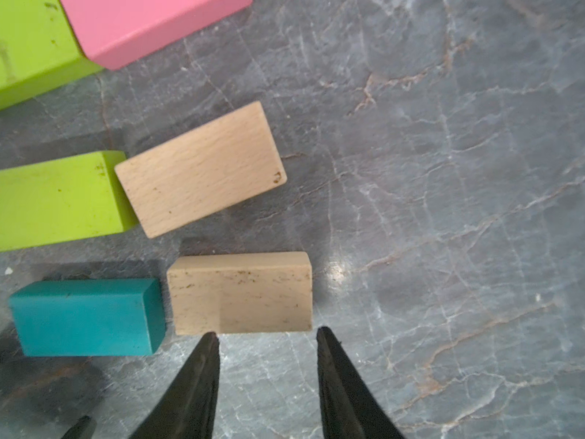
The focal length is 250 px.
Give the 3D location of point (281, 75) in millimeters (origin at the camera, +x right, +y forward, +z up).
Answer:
(-5, 95, 53)

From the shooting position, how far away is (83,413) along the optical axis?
12.8 centimetres

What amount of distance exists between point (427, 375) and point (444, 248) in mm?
63

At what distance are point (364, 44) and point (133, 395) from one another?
0.19 m

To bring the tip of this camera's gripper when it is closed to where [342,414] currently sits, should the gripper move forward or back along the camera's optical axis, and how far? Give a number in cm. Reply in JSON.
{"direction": "back", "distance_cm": 2.7}

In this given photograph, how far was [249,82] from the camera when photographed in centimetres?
9.4

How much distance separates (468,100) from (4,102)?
18.3 centimetres

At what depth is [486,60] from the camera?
10.0 centimetres

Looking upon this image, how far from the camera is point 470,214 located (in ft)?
0.38

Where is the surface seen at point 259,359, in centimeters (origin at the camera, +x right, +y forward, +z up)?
(-1.8, 12.6, -6.6)

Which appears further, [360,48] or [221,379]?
[221,379]

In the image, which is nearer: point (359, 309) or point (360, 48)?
point (360, 48)

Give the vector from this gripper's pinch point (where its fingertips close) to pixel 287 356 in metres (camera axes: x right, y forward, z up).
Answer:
(0.007, 0.031, -0.016)

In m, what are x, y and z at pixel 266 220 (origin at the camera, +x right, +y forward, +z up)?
(-0.012, 0.109, 0.000)

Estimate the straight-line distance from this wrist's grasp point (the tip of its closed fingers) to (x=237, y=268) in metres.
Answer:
0.03

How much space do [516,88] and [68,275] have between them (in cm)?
20.9

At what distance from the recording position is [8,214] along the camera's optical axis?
0.280 feet

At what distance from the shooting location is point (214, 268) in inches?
3.90

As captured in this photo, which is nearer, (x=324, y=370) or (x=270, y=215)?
(x=324, y=370)

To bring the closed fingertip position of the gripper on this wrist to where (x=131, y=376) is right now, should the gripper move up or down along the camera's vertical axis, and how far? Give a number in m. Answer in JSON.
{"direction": "down", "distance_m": 0.030}

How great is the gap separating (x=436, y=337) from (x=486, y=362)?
0.03 meters

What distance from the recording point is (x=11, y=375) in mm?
119

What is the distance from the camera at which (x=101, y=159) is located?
0.273ft

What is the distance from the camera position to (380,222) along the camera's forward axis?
0.11 metres

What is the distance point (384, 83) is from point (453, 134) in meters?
0.03
